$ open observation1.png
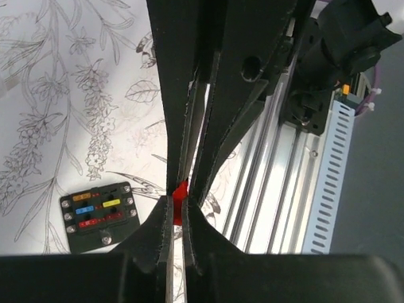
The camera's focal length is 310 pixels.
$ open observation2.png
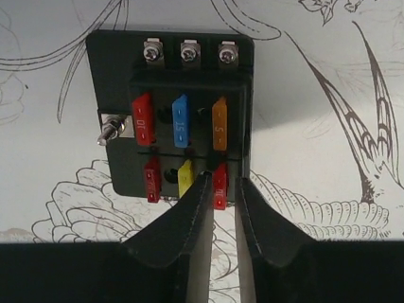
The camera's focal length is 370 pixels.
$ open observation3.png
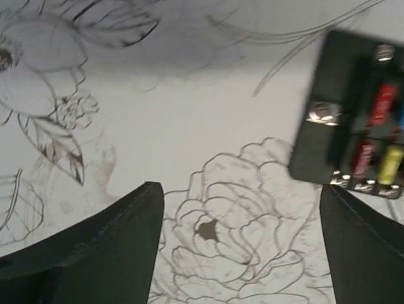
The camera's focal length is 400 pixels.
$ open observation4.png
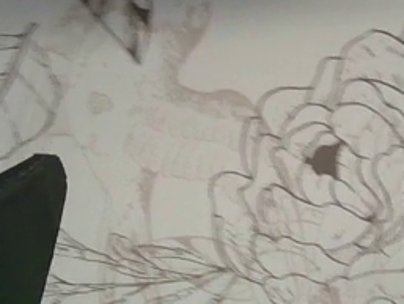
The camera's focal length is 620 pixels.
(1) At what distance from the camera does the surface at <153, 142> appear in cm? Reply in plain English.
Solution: I'd say 22.4 cm.
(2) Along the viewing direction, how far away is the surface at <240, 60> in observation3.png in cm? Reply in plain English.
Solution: 21.0 cm, roughly.
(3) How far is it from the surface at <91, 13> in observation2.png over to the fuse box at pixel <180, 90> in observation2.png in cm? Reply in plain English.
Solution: Roughly 5.3 cm.
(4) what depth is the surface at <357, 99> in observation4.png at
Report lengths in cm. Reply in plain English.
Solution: The camera is 22.7 cm from the surface at <357, 99> in observation4.png.
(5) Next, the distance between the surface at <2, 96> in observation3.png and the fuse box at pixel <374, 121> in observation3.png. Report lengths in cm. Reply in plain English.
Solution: About 19.9 cm.
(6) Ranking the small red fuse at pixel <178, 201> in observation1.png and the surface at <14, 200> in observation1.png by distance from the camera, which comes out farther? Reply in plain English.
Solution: Farther: the surface at <14, 200> in observation1.png
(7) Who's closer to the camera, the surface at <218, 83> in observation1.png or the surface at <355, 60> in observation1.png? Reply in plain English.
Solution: The surface at <218, 83> in observation1.png, by the look of it.
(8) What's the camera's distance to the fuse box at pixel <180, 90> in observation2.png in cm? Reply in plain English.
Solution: Somewhere near 14.0 cm.
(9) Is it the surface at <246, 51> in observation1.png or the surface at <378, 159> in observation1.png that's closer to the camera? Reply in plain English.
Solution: It looks like the surface at <246, 51> in observation1.png is nearer.
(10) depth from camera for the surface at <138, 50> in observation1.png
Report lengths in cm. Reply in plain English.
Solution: Depth: 44.5 cm.
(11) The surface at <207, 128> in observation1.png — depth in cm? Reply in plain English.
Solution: Looks like 13.6 cm.
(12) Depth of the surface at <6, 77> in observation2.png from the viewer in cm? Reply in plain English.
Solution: The surface at <6, 77> in observation2.png sits about 17.9 cm away.
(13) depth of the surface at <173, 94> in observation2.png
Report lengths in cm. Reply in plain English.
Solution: 14.2 cm.
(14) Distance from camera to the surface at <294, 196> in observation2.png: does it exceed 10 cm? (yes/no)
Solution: Yes
